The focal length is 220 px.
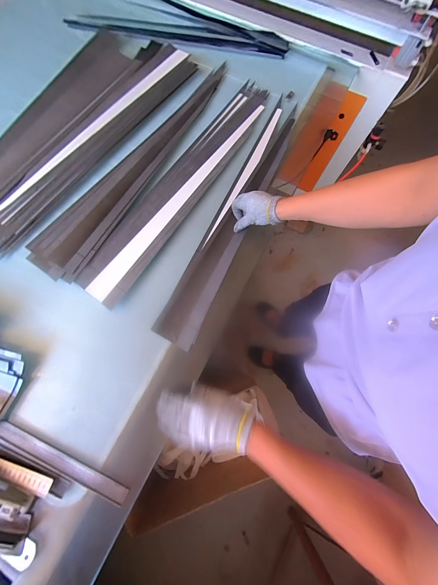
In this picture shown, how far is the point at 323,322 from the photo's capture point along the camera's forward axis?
1.369 ft

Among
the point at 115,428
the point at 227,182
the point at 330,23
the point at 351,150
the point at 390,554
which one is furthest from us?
the point at 351,150

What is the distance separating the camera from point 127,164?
0.610 meters

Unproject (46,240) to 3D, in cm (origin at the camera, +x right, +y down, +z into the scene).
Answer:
(-42.3, -12.8, 53.9)

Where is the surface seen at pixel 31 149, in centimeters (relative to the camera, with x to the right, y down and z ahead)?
(-52.2, -39.8, 61.4)

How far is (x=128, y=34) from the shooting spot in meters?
0.798

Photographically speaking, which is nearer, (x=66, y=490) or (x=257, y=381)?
(x=66, y=490)

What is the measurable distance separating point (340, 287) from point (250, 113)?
2.000 ft

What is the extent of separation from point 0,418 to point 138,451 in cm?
28.7

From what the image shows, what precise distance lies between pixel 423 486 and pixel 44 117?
1.100 meters

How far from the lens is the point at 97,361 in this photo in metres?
0.481

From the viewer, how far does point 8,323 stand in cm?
52.1

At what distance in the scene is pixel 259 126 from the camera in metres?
0.666

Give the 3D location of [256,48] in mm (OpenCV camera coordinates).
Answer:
(129, -831, 750)

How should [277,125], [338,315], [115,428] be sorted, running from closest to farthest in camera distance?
[338,315] < [115,428] < [277,125]

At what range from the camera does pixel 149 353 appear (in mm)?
480

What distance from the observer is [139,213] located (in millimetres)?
559

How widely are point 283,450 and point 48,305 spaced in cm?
57.0

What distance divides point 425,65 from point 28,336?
1.430 m

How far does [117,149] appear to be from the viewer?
639 millimetres

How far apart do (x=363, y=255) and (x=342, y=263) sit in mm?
113

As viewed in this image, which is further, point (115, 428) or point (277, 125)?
point (277, 125)

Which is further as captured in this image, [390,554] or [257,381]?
[257,381]
